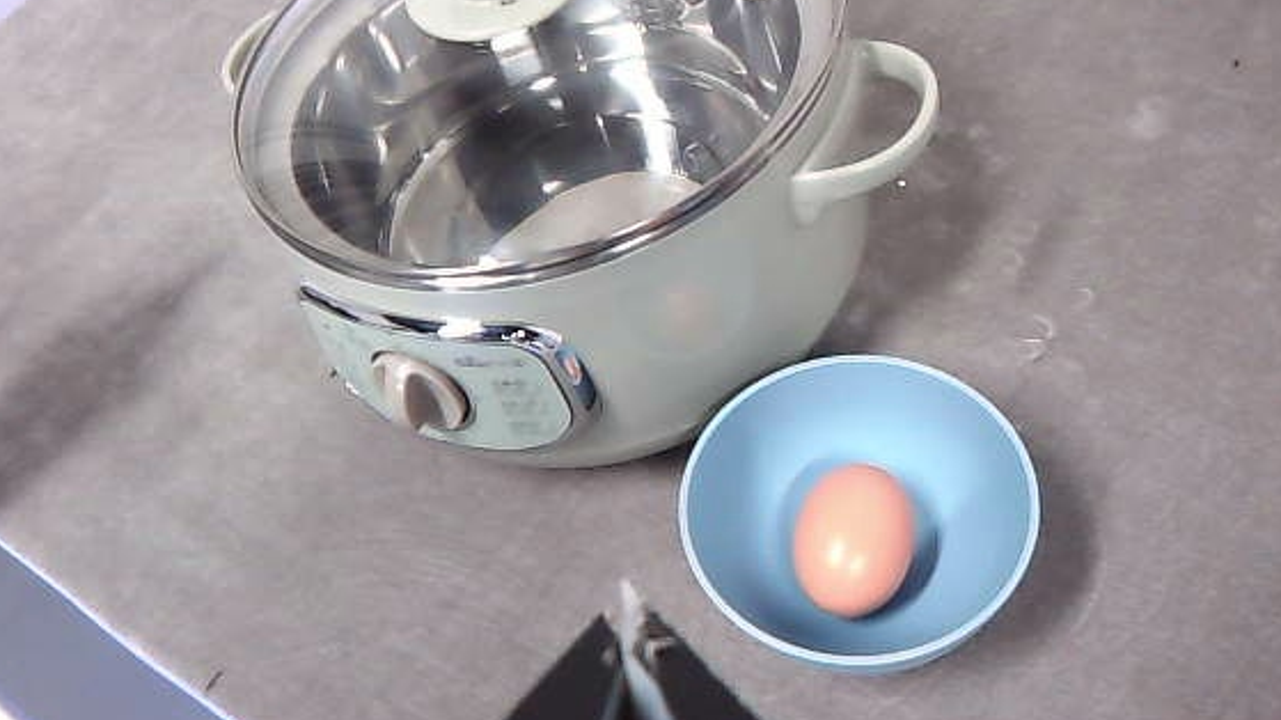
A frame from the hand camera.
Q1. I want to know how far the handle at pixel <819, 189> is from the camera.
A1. 35.4 cm

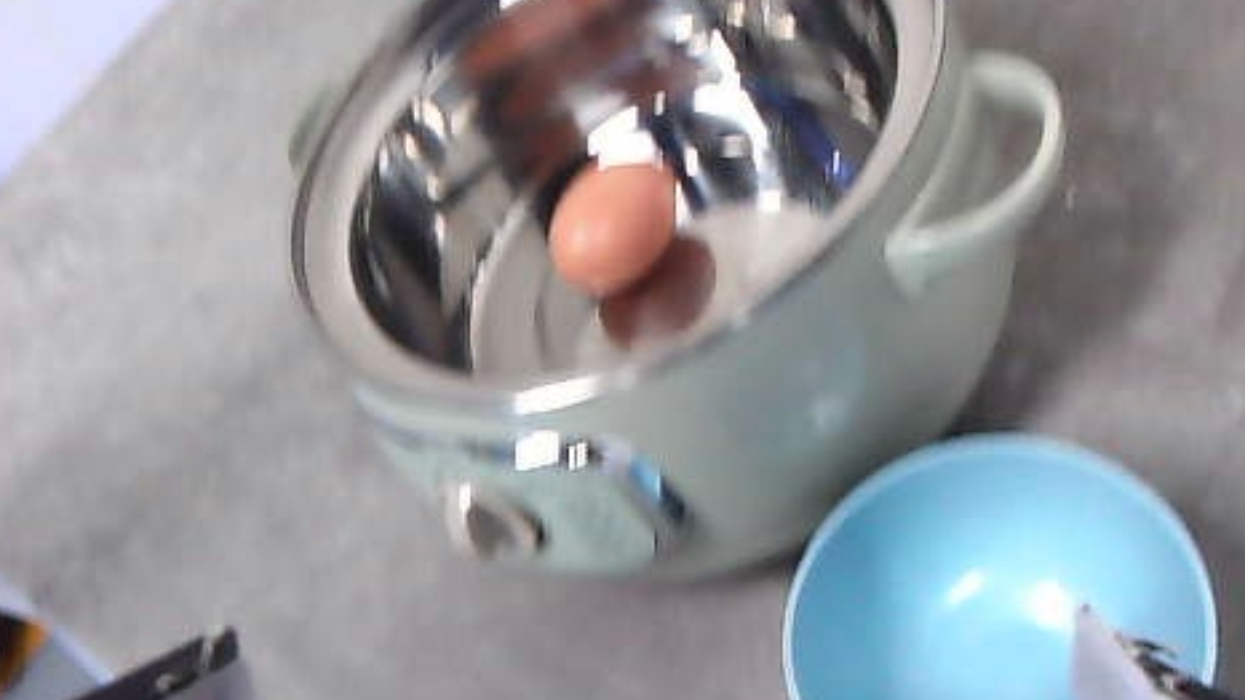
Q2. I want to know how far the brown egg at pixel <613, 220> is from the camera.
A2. 44.7 cm

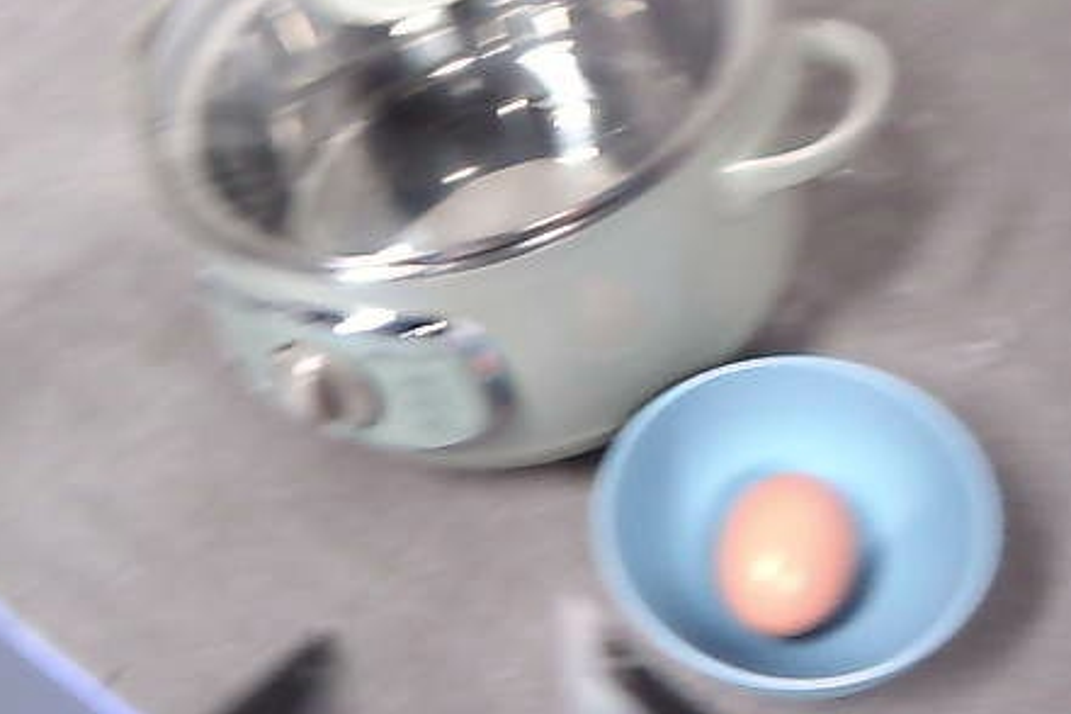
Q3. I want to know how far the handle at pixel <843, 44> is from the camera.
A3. 36.4 cm

